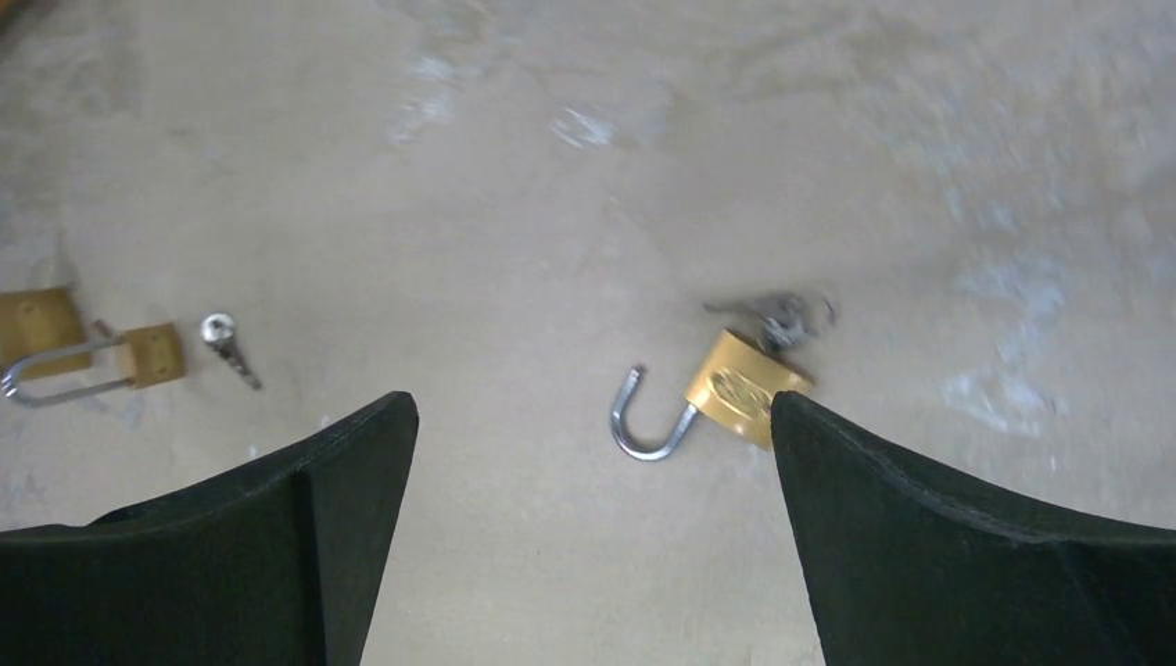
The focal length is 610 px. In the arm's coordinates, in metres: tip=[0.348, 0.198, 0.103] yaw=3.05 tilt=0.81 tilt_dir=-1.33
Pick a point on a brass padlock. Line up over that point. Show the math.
Brass padlock: at (741, 378)
Going straight down, the gripper lands at: (672, 348)
Error right in the image ≈ 0.028 m
Error up in the image ≈ -0.008 m
Image right, in the arm's axes = (cos(yaw), sin(yaw)) = (cos(3.05), sin(3.05)) = (-0.996, 0.091)
Image up, in the arm's axes = (-sin(yaw), cos(yaw)) = (-0.091, -0.996)
Move = error right × image right + error up × image up = 0.028 × (-0.996, 0.091) + (-0.008) × (-0.091, -0.996) = (-0.027, 0.011) m
Goal = tip + move = (0.348, 0.198) + (-0.027, 0.011) = (0.321, 0.209) m
Length of the move = √((-0.027)² + 0.011²) = 0.029 m
Lined up already (within 0.02 m)? 0.029 ≥ 0.02, so no
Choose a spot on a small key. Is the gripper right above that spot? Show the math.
Small key: at (218, 326)
Going straight down, the gripper lands at: (672, 348)
Error right in the image ≈ -0.235 m
Error up in the image ≈ 0.002 m
Image right, in the arm's axes = (cos(yaw), sin(yaw)) = (cos(3.05), sin(3.05)) = (-0.996, 0.091)
Image up, in the arm's axes = (-sin(yaw), cos(yaw)) = (-0.091, -0.996)
Move = error right × image right + error up × image up = -0.235 × (-0.996, 0.091) + 0.002 × (-0.091, -0.996) = (0.234, -0.023) m
Goal = tip + move = (0.348, 0.198) + (0.234, -0.023) = (0.582, 0.175) m
Length of the move = √(0.234² + (-0.023)²) = 0.235 m
Lined up (within 0.02 m)? 0.235 ≥ 0.02, so no
